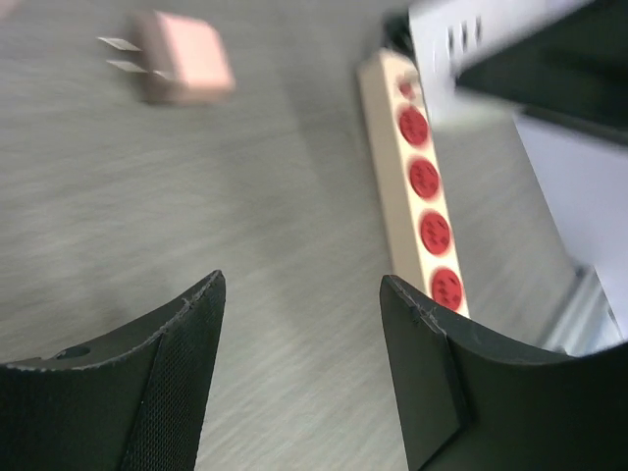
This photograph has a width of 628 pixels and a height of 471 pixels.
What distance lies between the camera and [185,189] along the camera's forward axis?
0.708 feet

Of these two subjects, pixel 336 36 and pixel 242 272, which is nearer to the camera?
pixel 242 272

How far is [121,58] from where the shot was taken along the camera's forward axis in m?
0.210

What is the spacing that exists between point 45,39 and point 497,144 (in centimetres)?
45.8

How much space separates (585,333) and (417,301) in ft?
1.649

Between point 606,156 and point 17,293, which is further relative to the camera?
point 606,156

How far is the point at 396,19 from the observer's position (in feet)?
1.248

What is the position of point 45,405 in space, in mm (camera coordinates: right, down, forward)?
(-34, 21, 48)

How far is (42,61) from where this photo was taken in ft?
0.611

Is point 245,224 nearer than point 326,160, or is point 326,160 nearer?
point 245,224

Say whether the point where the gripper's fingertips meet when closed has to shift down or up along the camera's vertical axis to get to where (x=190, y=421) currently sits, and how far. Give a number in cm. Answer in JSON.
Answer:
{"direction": "down", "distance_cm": 3.2}

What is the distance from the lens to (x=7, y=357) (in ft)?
0.502

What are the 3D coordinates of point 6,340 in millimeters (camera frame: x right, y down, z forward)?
(-125, 41, 154)

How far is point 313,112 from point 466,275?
0.208 meters

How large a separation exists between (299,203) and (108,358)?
0.650 feet

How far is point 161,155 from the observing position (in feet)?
0.694

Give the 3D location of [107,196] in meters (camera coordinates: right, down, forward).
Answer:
(-0.103, -0.020, 0.190)

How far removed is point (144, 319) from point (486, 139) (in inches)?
17.98

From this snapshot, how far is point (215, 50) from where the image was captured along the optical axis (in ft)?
0.713

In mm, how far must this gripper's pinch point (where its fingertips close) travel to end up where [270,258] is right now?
92

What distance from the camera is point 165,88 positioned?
202 mm

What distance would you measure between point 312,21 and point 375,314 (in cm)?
24.2

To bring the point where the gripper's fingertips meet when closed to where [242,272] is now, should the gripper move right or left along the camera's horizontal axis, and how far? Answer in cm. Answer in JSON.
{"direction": "left", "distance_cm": 3.9}

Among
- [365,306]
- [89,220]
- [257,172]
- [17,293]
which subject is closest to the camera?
[17,293]

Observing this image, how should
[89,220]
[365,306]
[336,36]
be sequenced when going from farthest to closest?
[336,36] > [365,306] > [89,220]

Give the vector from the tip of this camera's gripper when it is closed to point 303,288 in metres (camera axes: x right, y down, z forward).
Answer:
(-0.004, 0.015, 0.099)

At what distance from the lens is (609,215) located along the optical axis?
523 millimetres
